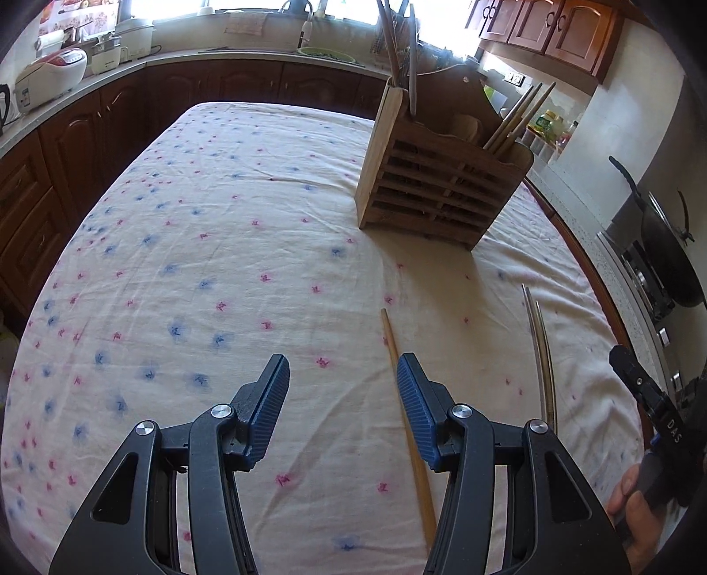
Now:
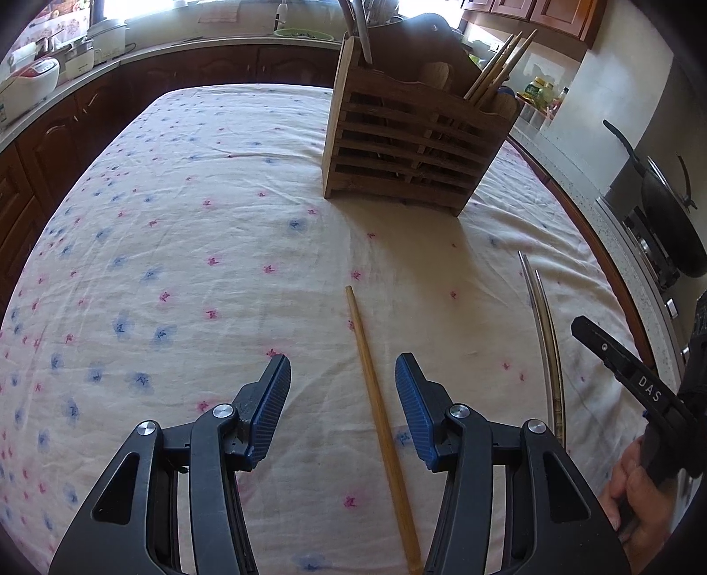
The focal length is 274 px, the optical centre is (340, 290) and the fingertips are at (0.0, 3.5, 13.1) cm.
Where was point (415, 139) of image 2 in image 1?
[442, 183]
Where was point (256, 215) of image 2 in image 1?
[301, 239]
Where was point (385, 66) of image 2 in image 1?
[423, 117]
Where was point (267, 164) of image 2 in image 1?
[307, 191]
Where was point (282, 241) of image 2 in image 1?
[325, 265]
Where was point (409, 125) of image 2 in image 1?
[438, 171]
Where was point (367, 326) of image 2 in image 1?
[397, 343]
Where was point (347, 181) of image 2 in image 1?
[380, 215]
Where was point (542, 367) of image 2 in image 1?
[538, 384]
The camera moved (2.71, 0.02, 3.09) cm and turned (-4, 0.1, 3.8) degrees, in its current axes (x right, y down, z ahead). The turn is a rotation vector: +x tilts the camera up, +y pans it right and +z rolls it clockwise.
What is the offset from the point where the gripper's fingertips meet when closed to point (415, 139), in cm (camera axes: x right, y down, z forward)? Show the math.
Match in image 1: (442, 183)
Lens distortion: too large to triangulate
Depth by eye ≈ 18.4 cm
Right of the camera ≈ 5.8 cm
Down from the camera ≈ -11.7 cm
From the fingertips = (right, down, depth) - fingertips = (5.8, -11.7, 18.4) - (0.0, 3.5, 13.1) = (5.8, -15.2, 5.3) cm
Between the fingers? no
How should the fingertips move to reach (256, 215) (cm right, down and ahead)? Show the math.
Match in image 1: (301, 239)
Lens distortion: too large to triangulate
Depth by eye ≈ 19.7 cm
Right of the camera ≈ -6.4 cm
Down from the camera ≈ -5.8 cm
From the fingertips = (right, down, depth) - fingertips = (-6.4, -5.8, 19.7) - (0.0, 3.5, 13.1) = (-6.4, -9.3, 6.6) cm
Between the fingers? no
